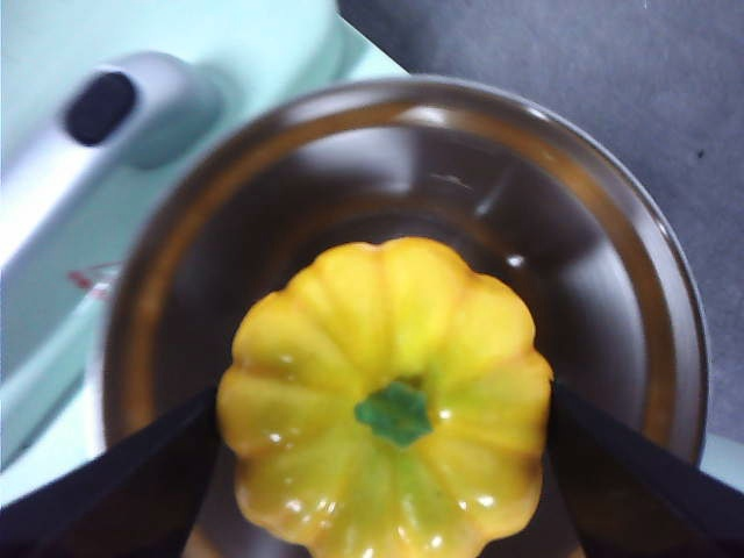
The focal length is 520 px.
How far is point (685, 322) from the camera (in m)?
0.128
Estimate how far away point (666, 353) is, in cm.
13.0
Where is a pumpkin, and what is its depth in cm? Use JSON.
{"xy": [388, 392], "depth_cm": 9.7}
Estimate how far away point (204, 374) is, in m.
0.164
